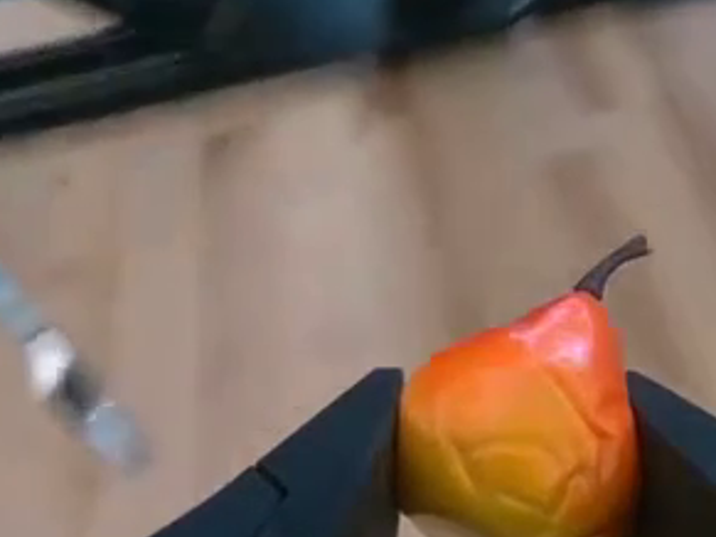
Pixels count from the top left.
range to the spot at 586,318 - 0.091 meters
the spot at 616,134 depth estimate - 0.446 meters
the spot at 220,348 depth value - 0.410 meters
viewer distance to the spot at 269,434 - 0.373 meters
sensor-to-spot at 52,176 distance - 0.522 meters
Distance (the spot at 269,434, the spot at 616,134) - 0.254 meters
